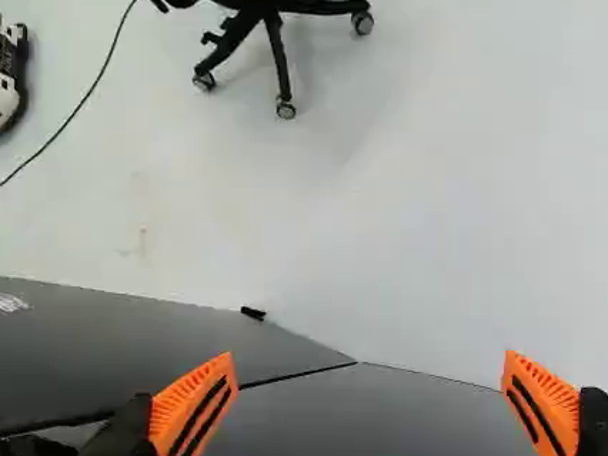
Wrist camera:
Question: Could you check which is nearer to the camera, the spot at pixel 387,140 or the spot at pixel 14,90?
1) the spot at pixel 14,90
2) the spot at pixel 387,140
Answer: 2

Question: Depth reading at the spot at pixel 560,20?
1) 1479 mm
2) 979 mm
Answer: 2

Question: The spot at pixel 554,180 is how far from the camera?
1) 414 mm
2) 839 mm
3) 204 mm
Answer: 2

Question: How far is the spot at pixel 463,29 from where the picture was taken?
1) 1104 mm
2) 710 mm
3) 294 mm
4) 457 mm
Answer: 1

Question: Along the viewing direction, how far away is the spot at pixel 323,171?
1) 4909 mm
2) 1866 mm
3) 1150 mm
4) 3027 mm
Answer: 3

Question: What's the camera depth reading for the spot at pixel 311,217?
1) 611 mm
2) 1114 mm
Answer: 2

